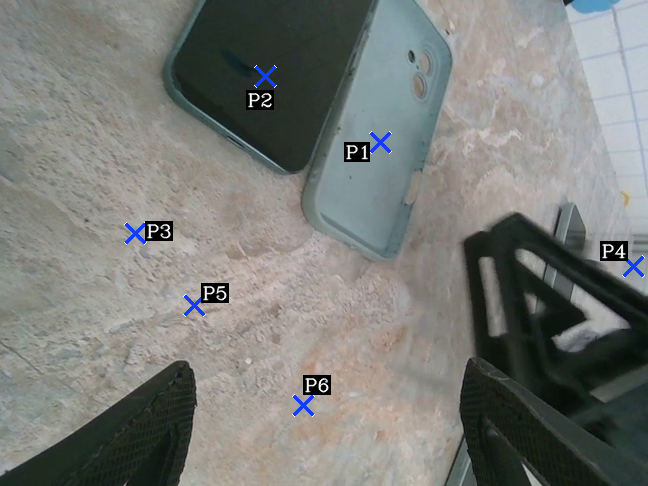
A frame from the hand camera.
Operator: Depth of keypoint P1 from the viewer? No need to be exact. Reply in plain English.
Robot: The z-distance from the camera to keypoint P1 is 0.23 metres.
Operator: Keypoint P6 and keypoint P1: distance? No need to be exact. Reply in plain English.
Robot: The estimated distance from keypoint P1 to keypoint P6 is 0.15 metres.
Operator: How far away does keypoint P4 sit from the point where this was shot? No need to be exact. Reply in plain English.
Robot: Keypoint P4 sits 0.82 metres from the camera.
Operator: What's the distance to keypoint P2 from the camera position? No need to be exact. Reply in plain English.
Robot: From the viewpoint of this photo, keypoint P2 is 0.16 metres away.
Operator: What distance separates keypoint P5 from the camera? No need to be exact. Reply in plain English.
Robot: Measured from the camera, keypoint P5 is 0.16 metres away.
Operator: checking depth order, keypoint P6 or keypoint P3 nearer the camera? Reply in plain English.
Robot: Between keypoint P6 and keypoint P3, the one closer to the camera is keypoint P3.
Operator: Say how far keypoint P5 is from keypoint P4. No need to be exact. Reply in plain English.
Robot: The distance from keypoint P5 to keypoint P4 is 0.96 metres.
